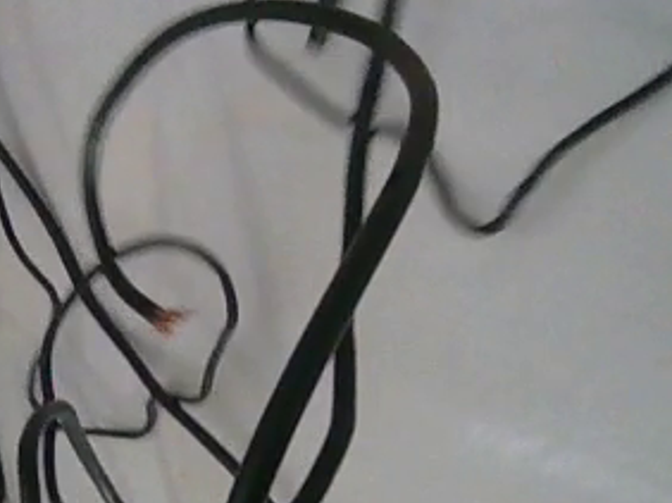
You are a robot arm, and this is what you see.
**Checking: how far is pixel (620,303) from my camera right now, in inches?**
~5.1 inches

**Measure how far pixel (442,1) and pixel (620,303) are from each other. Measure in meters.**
~0.048 meters

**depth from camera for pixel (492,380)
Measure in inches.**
~5.6 inches

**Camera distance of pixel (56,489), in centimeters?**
~22.1 centimeters

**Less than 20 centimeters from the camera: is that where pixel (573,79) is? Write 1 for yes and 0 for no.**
1

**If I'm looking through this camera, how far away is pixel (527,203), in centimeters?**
~13.4 centimeters

